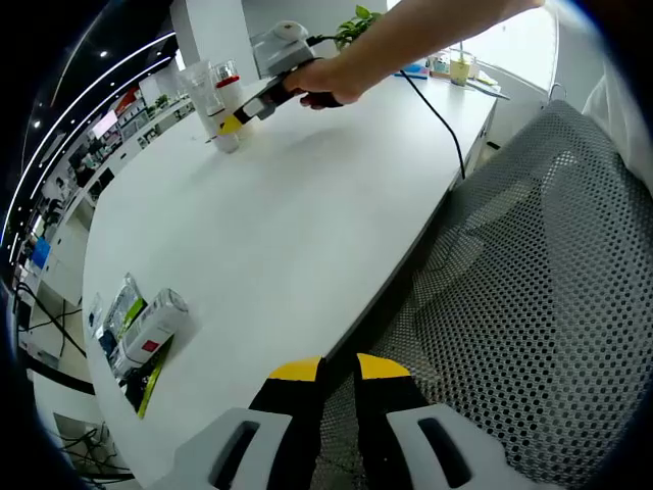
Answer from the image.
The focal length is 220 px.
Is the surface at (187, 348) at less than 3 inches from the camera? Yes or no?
no

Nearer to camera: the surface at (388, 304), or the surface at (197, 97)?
the surface at (388, 304)

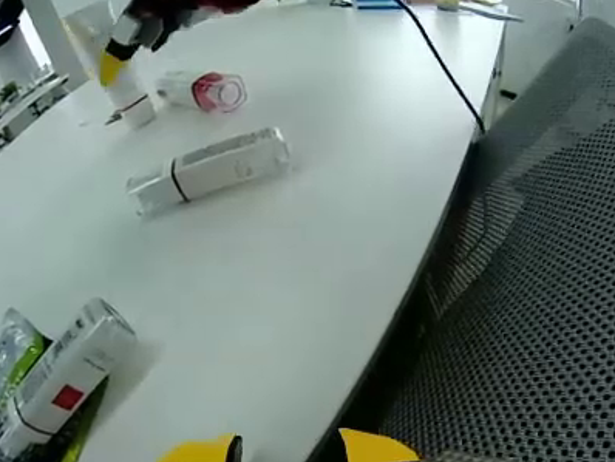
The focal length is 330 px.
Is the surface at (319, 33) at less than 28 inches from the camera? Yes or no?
yes

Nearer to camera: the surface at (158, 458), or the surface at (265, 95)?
the surface at (158, 458)

